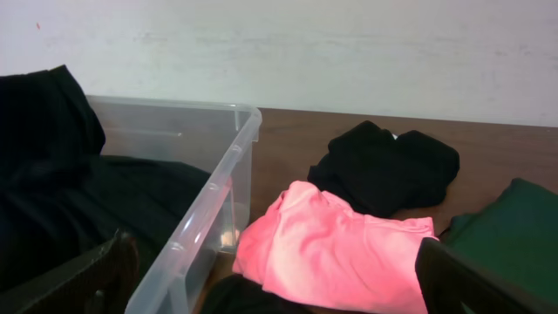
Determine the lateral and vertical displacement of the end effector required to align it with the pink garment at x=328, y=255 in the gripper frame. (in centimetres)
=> 4.2 cm right; 10.2 cm down
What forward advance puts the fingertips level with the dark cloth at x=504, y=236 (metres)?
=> approx. 0.118 m
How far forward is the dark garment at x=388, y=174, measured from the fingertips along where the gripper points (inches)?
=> approx. 9.2 in
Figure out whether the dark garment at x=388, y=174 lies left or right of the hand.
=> right
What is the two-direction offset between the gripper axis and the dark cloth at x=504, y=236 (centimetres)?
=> 19.3 cm right; 9.0 cm down
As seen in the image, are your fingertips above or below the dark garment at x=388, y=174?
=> below
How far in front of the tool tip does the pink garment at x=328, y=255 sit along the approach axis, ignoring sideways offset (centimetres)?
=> approx. 10.8 cm
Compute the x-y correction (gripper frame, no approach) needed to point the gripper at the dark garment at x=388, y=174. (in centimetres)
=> 13.5 cm right; 9.2 cm down
